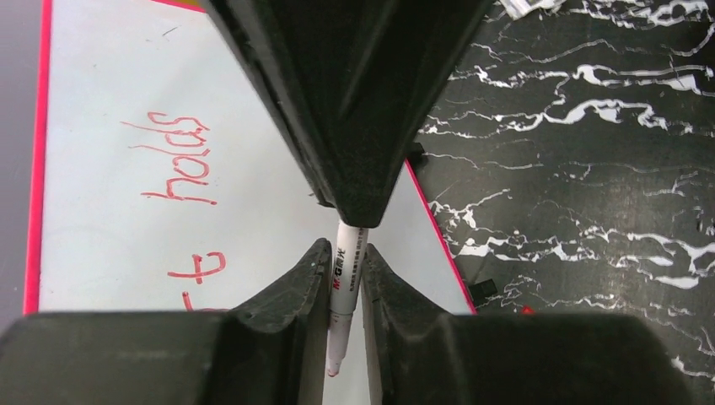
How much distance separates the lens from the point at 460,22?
0.283 feet

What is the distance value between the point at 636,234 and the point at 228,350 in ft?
1.22

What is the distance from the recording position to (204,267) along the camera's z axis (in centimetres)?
22.9

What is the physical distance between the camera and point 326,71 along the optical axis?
0.09 metres

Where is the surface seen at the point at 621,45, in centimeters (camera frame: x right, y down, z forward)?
(26.5, -15.7, 35.2)

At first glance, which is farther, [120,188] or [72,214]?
[120,188]

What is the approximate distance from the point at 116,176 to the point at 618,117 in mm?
418

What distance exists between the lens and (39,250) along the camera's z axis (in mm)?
192

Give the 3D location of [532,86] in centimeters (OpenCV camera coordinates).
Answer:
(18.9, -12.4, 37.6)

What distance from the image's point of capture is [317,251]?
12.4cm

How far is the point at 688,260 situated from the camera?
0.29m

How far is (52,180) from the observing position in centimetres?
21.3

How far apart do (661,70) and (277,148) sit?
0.36m

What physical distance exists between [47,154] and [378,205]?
0.736 feet

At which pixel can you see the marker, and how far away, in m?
(344, 287), 0.125 m

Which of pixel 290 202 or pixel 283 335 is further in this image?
pixel 290 202

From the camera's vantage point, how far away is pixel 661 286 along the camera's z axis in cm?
28.9

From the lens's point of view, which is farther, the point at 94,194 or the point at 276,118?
the point at 94,194
